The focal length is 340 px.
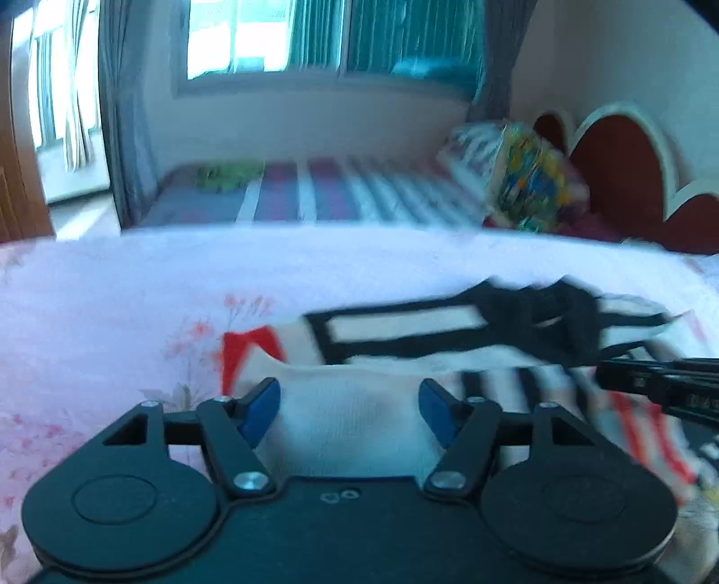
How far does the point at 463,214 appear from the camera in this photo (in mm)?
1118

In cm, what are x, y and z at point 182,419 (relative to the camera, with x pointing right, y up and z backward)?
(-5.1, -3.5, -8.7)

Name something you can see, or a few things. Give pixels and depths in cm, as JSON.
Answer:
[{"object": "red headboard", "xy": [620, 171], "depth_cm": 102.9}, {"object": "small white shirt", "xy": [405, 333], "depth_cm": 21.3}, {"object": "pink floral bed", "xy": [113, 306], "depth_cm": 21.5}]

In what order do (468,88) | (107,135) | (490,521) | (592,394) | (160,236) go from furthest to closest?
(468,88) → (107,135) → (160,236) → (592,394) → (490,521)

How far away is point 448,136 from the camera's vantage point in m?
1.537

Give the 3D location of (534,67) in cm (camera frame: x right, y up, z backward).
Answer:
(105.0, 137.1, -132.2)

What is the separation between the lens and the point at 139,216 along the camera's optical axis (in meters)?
1.336

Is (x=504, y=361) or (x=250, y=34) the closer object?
(x=504, y=361)

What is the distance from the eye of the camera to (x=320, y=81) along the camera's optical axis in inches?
52.81

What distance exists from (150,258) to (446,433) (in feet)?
0.961

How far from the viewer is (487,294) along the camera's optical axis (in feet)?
0.834

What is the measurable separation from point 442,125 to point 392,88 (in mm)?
339

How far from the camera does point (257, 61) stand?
52.45 inches

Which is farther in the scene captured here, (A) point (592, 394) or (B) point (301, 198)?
(B) point (301, 198)

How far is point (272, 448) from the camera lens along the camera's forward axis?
13.1cm

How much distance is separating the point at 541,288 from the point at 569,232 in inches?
41.93

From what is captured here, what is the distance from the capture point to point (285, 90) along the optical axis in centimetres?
132.7

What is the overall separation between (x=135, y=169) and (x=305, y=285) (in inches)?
60.35
